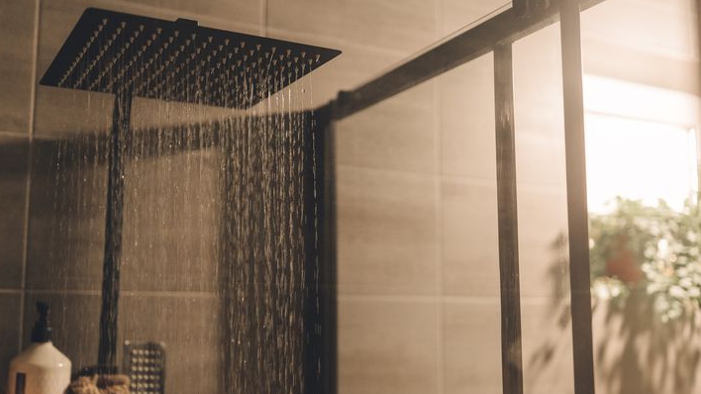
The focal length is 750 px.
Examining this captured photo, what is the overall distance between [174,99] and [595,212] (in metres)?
0.73

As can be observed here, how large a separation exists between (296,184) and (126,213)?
12.8 inches

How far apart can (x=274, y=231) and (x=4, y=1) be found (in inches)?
23.7

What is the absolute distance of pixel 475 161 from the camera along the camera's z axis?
1.14 m

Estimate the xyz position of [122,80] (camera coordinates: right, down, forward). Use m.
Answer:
(-0.36, -0.18, 1.17)

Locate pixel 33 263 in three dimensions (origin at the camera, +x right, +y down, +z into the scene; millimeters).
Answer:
(-510, 107, 1199)

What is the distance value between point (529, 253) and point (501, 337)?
0.43 ft

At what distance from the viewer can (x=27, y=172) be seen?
1.22 m

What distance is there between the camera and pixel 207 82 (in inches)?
48.5

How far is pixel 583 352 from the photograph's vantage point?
36.0 inches

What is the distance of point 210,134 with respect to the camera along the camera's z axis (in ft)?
4.42

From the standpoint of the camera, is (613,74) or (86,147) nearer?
(613,74)

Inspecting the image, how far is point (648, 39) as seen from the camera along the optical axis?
34.6 inches

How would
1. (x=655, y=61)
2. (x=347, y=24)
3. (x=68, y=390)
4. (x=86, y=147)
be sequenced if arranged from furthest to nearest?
(x=347, y=24) → (x=86, y=147) → (x=68, y=390) → (x=655, y=61)

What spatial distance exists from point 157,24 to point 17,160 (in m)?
0.39

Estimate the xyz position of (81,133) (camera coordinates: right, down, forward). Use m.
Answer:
(-0.45, -0.11, 1.26)

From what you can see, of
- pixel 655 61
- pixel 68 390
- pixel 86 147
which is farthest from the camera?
pixel 86 147

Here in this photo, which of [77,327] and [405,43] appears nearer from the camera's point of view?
[77,327]

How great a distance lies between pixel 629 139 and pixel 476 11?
2.93 feet

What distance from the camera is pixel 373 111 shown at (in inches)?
54.6

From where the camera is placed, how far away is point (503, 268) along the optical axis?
3.54 feet

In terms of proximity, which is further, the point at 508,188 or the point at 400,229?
the point at 400,229

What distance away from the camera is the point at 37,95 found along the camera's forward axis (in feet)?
4.06
